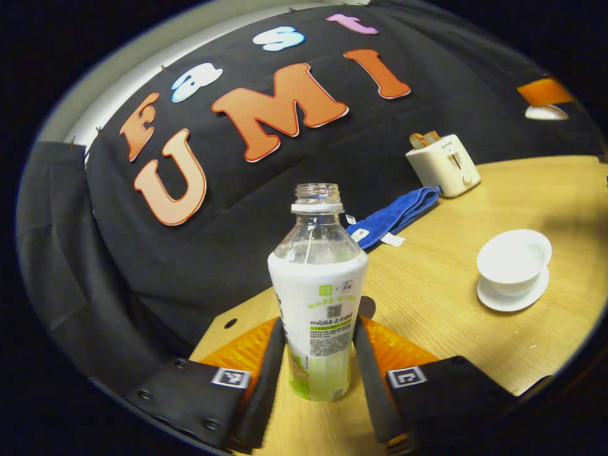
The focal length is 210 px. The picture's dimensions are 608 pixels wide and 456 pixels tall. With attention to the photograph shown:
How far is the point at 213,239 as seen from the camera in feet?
1.868

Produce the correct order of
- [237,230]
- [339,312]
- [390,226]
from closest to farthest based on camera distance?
[339,312] → [390,226] → [237,230]

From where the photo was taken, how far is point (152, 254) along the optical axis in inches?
22.21

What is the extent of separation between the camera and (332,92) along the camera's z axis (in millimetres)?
490

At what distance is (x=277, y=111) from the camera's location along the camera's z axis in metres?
0.492

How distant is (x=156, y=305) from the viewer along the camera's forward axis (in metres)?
0.592

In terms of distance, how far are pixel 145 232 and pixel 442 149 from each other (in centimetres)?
93.8

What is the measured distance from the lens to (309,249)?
0.310 feet

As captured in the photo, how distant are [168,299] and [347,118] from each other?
937mm

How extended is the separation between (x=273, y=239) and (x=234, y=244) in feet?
0.392

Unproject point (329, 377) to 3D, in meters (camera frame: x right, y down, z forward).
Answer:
(0.016, 0.119, 0.105)

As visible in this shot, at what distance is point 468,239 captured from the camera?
246mm

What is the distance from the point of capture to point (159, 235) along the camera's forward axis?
55.9 centimetres

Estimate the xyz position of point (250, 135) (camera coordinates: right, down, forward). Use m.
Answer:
(-0.155, -0.297, 0.505)

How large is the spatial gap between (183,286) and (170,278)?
59 millimetres

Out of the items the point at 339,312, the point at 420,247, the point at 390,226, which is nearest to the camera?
the point at 339,312

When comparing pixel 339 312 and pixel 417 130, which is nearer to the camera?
pixel 339 312

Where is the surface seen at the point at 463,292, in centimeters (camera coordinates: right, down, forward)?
(18.5, 8.5, 17.0)

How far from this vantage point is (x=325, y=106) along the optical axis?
50.1cm

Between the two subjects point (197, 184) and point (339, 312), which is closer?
point (339, 312)

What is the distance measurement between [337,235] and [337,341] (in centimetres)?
7.0

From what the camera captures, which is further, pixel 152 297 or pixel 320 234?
pixel 152 297

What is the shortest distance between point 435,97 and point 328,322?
0.760 m
